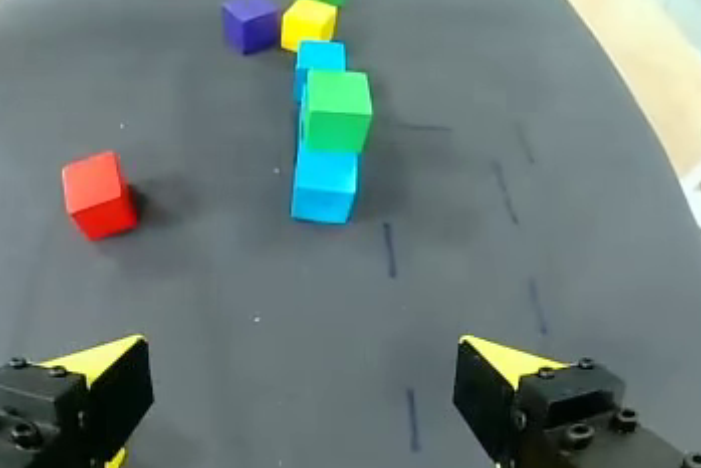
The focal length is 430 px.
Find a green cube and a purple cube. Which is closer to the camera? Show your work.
Green cube: pixel (334, 109), depth ≈ 19.0 cm
Purple cube: pixel (250, 17), depth ≈ 27.4 cm
Comparison: 19.0 < 27.4
Closer to the camera: green cube
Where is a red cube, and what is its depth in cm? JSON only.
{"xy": [97, 193], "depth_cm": 18.6}
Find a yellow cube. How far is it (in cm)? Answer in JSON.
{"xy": [312, 19], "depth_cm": 27.8}
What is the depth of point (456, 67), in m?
0.314
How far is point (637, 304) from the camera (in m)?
0.214
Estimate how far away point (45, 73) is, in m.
0.269
